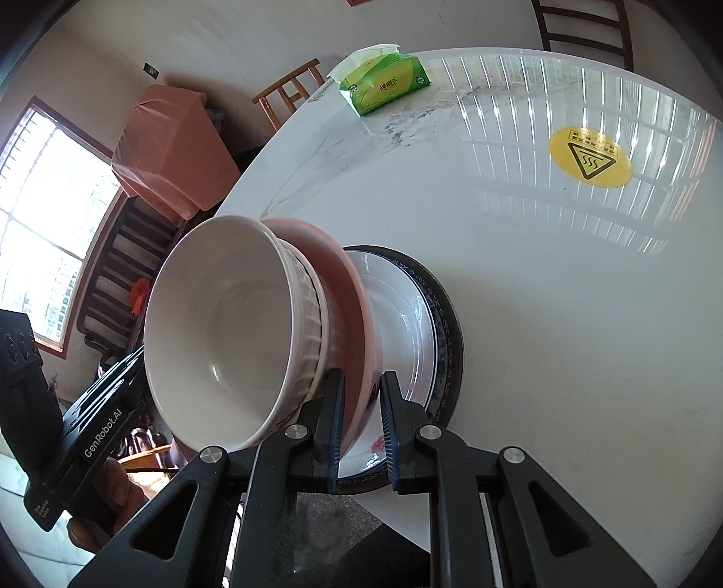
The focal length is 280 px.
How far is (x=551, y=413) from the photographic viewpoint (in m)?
0.15

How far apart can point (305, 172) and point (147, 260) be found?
256.4cm

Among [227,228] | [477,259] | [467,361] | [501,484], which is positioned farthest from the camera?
[477,259]

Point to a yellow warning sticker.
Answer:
(590, 156)

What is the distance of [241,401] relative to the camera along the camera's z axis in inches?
5.87

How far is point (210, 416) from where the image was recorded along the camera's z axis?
0.436 ft

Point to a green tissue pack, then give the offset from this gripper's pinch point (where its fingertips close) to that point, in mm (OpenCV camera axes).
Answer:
(384, 84), offset (37, -382, 201)

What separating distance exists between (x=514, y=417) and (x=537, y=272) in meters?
0.11

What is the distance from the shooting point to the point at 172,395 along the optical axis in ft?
0.41

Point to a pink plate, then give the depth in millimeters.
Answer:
[344, 290], 125 millimeters

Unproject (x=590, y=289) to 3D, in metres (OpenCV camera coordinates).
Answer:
(0.173, -0.013, 0.156)

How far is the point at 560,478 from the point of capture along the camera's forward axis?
124 mm

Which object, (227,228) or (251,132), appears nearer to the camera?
(227,228)

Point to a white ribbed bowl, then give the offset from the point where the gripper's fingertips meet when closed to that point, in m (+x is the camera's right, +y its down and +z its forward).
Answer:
(235, 335), offset (-0.078, -0.019, 0.029)

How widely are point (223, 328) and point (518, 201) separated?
0.26 metres

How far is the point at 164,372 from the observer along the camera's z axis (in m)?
0.13

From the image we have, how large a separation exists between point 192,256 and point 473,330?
19.4 cm

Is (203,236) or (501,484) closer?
(501,484)

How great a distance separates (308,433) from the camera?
0.08 m

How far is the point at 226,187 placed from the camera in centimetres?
186.9

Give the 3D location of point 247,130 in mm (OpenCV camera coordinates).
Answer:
(-934, -1462, 1827)
